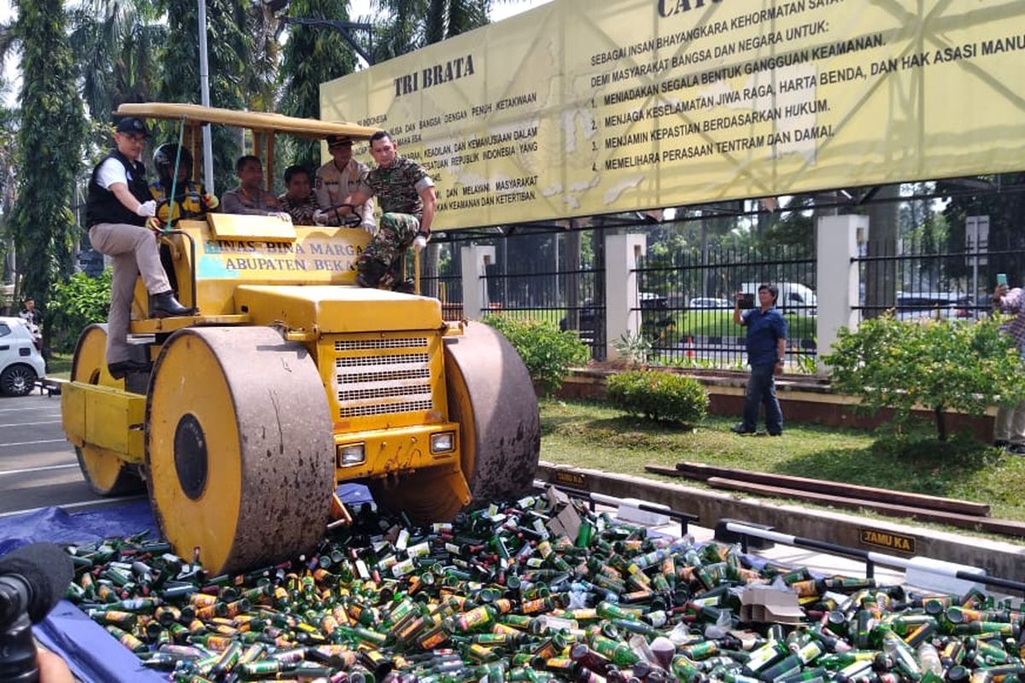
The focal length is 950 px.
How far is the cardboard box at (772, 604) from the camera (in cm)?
479.3
